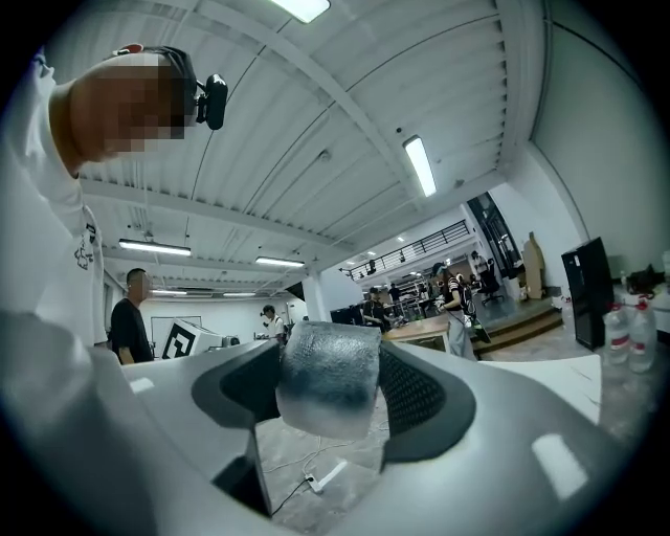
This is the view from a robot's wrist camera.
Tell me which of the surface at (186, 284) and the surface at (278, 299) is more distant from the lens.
The surface at (278, 299)
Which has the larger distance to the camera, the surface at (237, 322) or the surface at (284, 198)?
The surface at (237, 322)
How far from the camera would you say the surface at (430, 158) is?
1.8m
